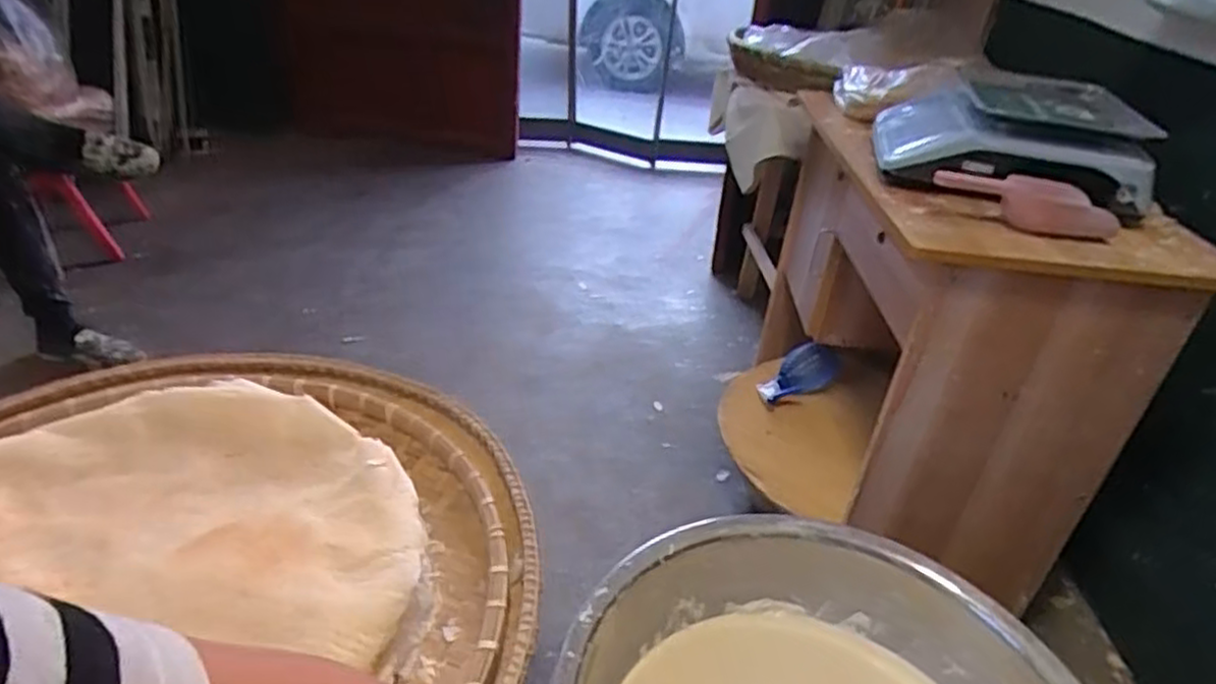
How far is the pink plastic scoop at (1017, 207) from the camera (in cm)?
95.4
